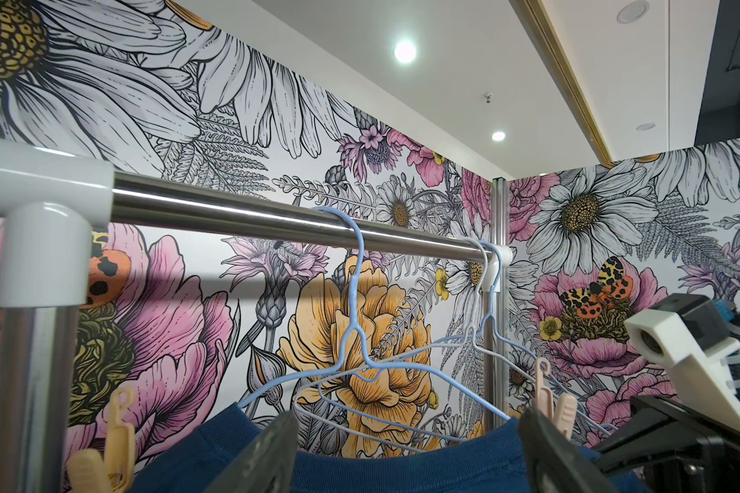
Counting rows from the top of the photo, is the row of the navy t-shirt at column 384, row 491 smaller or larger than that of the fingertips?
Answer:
Larger.
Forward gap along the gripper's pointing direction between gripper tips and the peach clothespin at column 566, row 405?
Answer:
About 8.2 cm.
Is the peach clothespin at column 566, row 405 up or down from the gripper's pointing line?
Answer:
Down.
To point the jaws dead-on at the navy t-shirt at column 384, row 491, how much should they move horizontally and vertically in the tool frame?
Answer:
1.8 cm to the left, 12.3 cm down.
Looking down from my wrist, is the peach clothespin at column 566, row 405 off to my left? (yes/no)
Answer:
No.
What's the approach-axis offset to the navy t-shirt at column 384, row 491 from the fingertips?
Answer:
About 4.6 cm.
